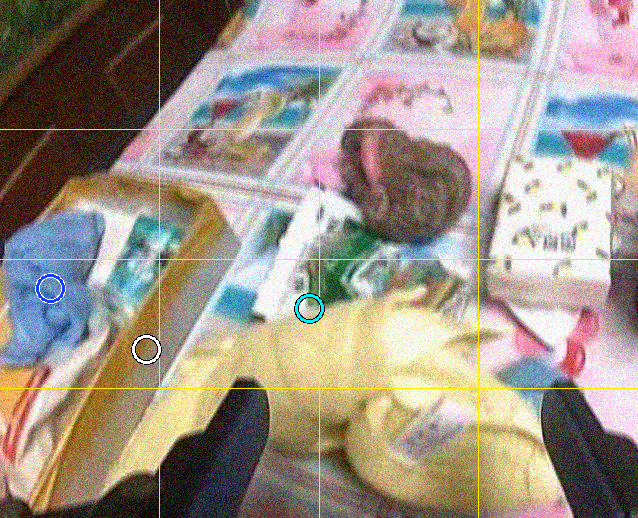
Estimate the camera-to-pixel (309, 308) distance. It's roughly 247 mm from the lens.
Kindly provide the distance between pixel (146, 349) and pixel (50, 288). 73 mm
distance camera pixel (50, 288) 256 mm.
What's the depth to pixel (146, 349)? Roughly 244 mm.
